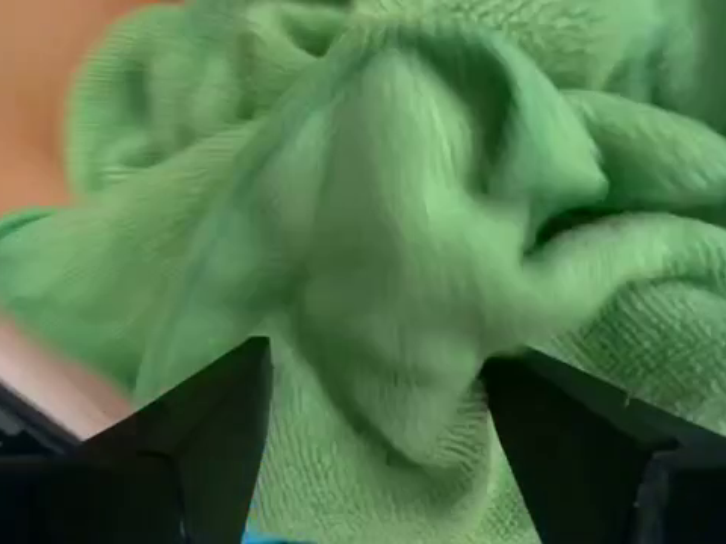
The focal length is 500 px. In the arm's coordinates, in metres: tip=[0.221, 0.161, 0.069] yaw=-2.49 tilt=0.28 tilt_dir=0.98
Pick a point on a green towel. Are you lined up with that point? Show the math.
Green towel: pixel (368, 348)
Going straight down, the gripper lands at: (383, 358)
Offset right in the picture ≈ -0.002 m
Offset up in the picture ≈ 0.008 m
Picture right, in the arm's axes = (cos(yaw), sin(yaw)) = (cos(-2.49), sin(-2.49)) = (-0.795, -0.606)
Picture up, in the arm's axes = (-sin(yaw), cos(yaw)) = (0.606, -0.795)
Move = offset right × picture right + offset up × picture up = -0.002 × (-0.795, -0.606) + 0.008 × (0.606, -0.795) = (0.006, -0.005) m
New position = tip + move = (0.221, 0.161) + (0.006, -0.005) = (0.227, 0.156) m
Length of the move = √(0.006² + (-0.005)²) = 0.008 m
Lined up (within 0.02 m)? 0.008 < 0.02, so yes
